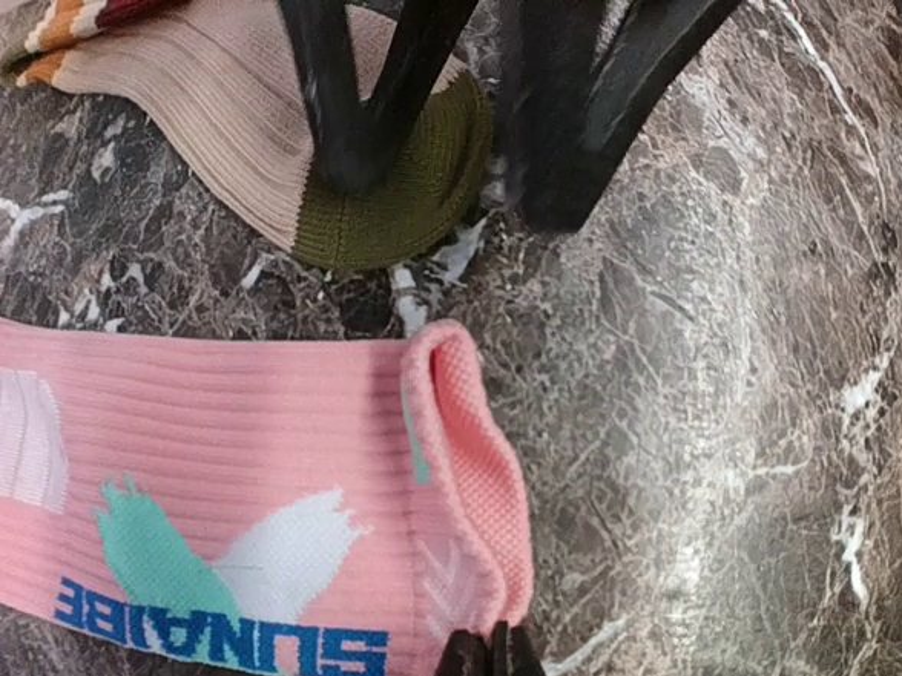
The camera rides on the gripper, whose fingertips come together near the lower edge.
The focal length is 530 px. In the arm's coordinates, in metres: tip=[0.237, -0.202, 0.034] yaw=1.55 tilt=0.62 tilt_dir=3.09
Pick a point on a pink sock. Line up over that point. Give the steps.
Pink sock: pixel (281, 509)
Going straight down, the gripper lands at: (488, 618)
Error right in the image ≈ -0.049 m
Error up in the image ≈ 0.027 m
Image right, in the arm's axes = (cos(yaw), sin(yaw)) = (cos(1.55), sin(1.55)) = (0.021, 1.000)
Image up, in the arm's axes = (-sin(yaw), cos(yaw)) = (-1.000, 0.021)
Move = error right × image right + error up × image up = -0.049 × (0.021, 1.000) + 0.027 × (-1.000, 0.021) = (-0.028, -0.048) m
Goal = tip + move = (0.237, -0.202) + (-0.028, -0.048) = (0.209, -0.250) m
Length of the move = √((-0.028)² + (-0.048)²) = 0.056 m
Lined up to begin with (within 0.02 m)? 0.056 ≥ 0.02, so no
